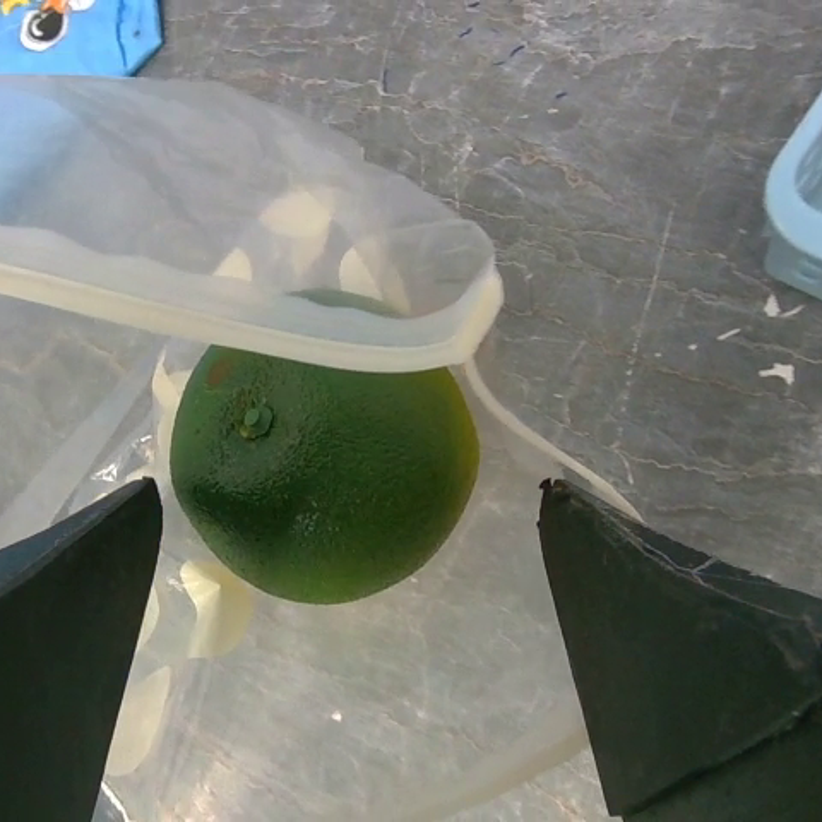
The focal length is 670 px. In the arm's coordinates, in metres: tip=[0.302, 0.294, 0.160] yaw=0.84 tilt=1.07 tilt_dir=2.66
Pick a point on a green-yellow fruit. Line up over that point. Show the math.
Green-yellow fruit: at (324, 480)
Spot straight below the gripper: (347, 488)
Offset right in the picture: about 0.002 m
Offset up in the picture: about 0.002 m
Picture right, in the arm's axes = (cos(yaw), sin(yaw)) = (cos(0.84), sin(0.84)) = (0.667, 0.745)
Picture up, in the arm's axes = (-sin(yaw), cos(yaw)) = (-0.745, 0.667)
Move = offset right * picture right + offset up * picture up = 0.002 * (0.667, 0.745) + 0.002 * (-0.745, 0.667) = (0.000, 0.003) m
Goal = tip + move = (0.302, 0.294) + (0.000, 0.003) = (0.302, 0.297) m
Distance to move = sqrt(0.000^2 + 0.003^2) = 0.003 m
Lined up to begin with (within 0.02 m)? 0.003 < 0.02, so yes
